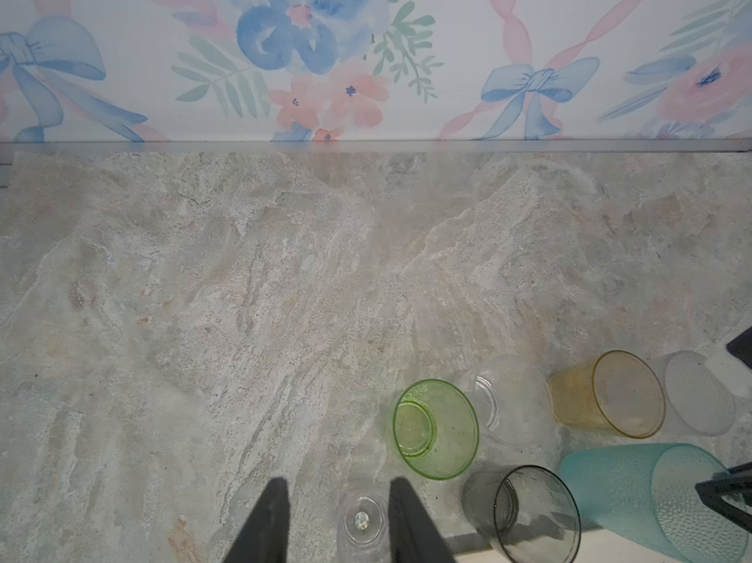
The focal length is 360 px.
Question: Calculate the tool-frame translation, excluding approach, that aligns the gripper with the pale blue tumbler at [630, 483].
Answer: right 229 mm; down 171 mm

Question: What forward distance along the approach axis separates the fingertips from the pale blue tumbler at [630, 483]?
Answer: around 127 mm

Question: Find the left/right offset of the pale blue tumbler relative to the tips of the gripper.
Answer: right 229 mm

